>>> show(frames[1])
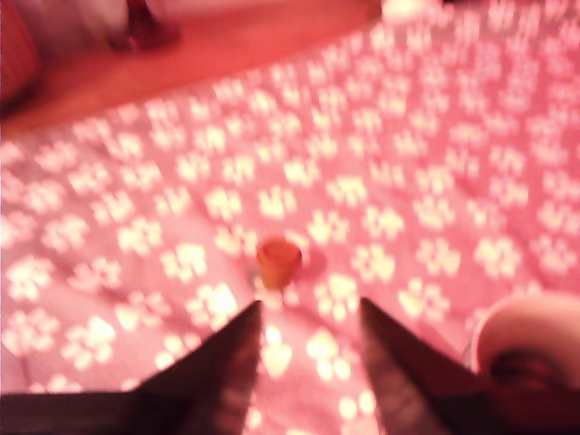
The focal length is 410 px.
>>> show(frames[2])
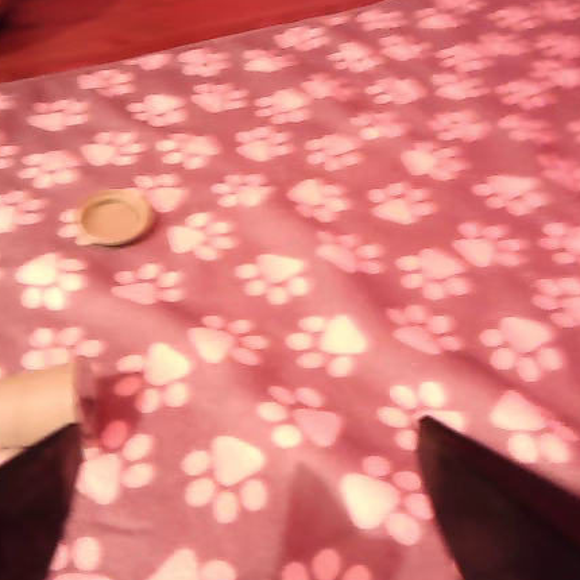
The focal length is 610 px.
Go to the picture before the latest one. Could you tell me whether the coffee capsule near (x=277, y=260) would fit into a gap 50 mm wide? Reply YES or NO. YES
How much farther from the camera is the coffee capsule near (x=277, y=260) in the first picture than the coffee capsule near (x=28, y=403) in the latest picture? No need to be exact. 44 mm
